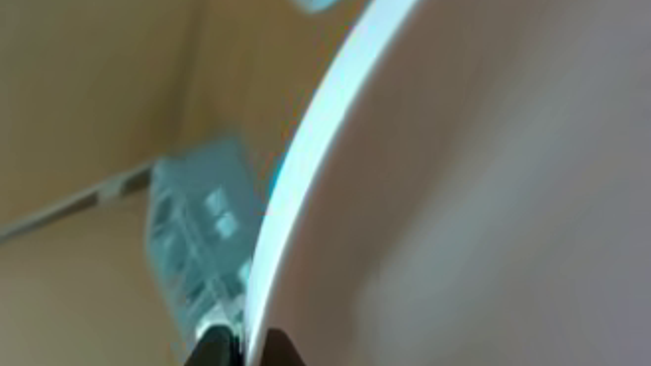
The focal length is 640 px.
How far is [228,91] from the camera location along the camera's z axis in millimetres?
790

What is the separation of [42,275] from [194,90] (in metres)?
0.759

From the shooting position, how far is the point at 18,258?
1410 mm

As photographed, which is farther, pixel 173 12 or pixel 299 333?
pixel 173 12

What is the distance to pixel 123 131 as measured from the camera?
0.995 metres

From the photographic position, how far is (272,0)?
587mm

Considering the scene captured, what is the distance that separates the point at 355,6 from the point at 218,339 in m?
0.414

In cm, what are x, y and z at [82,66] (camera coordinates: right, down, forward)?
(-30.5, -14.5, 76.6)

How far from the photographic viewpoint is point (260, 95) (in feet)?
2.291

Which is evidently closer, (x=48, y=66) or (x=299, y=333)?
(x=299, y=333)

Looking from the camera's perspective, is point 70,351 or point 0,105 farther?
point 70,351

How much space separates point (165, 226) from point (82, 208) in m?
0.422

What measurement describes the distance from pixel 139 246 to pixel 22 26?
0.933m

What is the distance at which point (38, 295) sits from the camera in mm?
1403

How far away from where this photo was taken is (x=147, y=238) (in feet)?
4.422

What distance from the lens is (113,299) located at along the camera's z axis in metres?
1.453

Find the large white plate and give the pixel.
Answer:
(608,169)

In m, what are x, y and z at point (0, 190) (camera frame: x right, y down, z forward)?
(-0.514, 0.015, 0.966)
